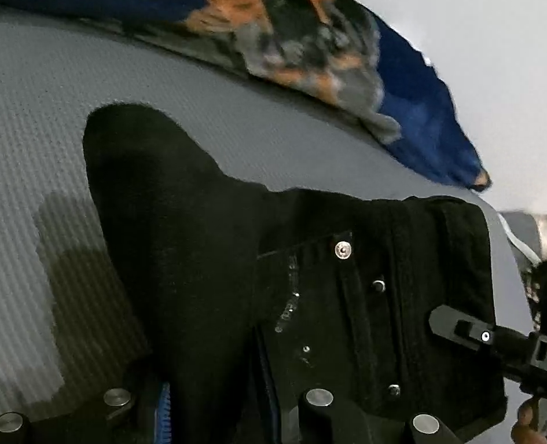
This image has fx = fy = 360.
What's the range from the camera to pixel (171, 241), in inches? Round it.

~4 inches

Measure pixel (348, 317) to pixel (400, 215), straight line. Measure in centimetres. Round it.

~7 centimetres

